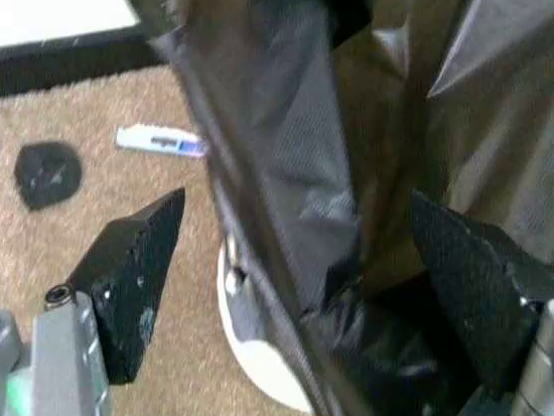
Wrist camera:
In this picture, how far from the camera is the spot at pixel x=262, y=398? 35.7 cm
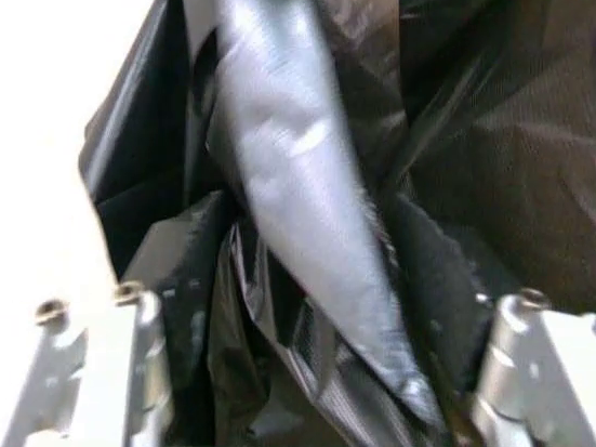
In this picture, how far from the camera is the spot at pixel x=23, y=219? 21.3 cm
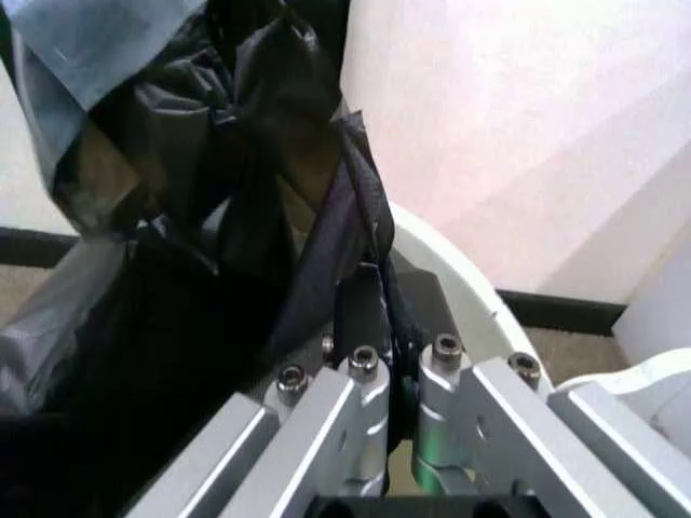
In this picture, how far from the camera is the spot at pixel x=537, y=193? 42.6 cm
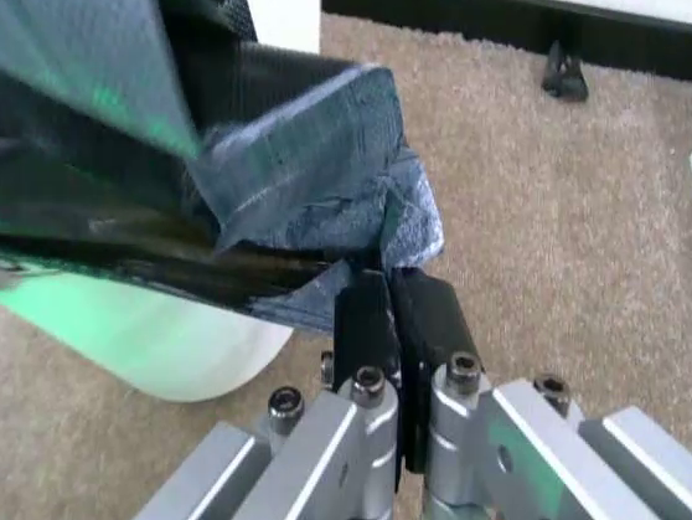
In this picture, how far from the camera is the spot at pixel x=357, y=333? 10.3 cm
